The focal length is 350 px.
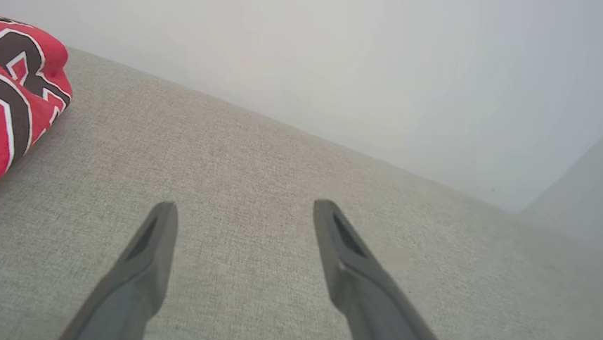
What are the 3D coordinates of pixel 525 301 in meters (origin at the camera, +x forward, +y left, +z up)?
(0.342, -0.199, -0.118)

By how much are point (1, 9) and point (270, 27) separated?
41.3 centimetres

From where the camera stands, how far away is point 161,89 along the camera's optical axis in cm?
35.6

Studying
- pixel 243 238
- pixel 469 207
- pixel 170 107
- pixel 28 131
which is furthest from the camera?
pixel 469 207

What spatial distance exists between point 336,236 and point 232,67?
0.504 m

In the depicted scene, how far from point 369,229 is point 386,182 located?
0.103 m

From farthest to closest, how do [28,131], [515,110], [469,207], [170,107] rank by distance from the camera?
[515,110] → [469,207] → [170,107] → [28,131]

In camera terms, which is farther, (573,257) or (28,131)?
(573,257)

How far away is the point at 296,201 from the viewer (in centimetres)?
29.9

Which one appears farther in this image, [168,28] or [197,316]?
[168,28]

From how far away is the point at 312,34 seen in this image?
529 millimetres

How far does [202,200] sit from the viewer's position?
0.252m

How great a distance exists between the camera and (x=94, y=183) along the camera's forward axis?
0.221 meters

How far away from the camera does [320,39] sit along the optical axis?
1.753ft

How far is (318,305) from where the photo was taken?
0.231m

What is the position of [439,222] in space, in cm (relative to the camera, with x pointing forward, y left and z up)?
(38.2, -14.0, -5.4)

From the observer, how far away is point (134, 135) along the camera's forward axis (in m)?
0.277

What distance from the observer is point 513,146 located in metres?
0.698

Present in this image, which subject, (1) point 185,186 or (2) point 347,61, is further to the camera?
(2) point 347,61

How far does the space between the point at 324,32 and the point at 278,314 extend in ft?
1.433

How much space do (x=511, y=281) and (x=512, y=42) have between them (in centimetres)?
39.8

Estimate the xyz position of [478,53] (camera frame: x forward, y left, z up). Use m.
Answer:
(0.580, -0.277, 0.185)
